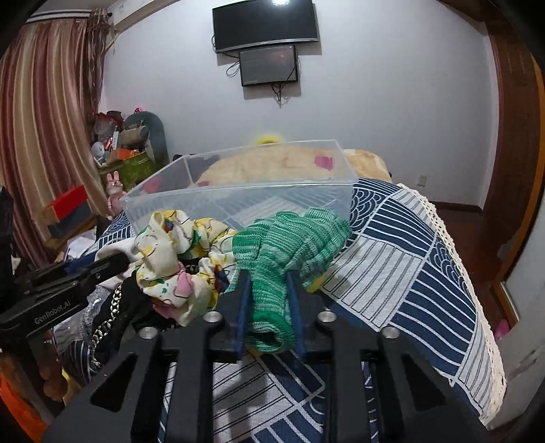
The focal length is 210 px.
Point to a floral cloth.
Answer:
(177,252)

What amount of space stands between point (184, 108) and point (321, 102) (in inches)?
35.52

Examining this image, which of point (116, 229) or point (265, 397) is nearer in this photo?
point (265, 397)

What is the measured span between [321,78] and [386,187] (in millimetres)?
1144

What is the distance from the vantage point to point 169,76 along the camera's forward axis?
3.525 feet

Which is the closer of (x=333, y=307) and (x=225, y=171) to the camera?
(x=333, y=307)

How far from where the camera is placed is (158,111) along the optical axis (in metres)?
1.229

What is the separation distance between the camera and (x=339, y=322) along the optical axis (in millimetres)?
71

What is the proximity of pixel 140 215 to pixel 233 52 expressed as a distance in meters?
1.307

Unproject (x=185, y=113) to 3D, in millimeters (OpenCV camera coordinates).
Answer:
(-561, -779, 1226)

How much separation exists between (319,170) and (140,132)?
1.416m

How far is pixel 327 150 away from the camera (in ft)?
0.795

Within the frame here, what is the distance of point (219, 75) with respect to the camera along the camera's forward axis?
1.060 m

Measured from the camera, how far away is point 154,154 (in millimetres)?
1253

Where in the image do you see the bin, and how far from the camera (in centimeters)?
(238, 198), 14.9 centimeters

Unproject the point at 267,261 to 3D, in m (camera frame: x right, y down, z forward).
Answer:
(0.000, 0.017, 0.106)

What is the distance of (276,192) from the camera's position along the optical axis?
140mm

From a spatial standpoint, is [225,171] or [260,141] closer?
[225,171]

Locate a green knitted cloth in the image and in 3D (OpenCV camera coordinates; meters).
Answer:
(290, 245), at (0.012, 0.010, 0.108)

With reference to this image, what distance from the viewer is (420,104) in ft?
2.985
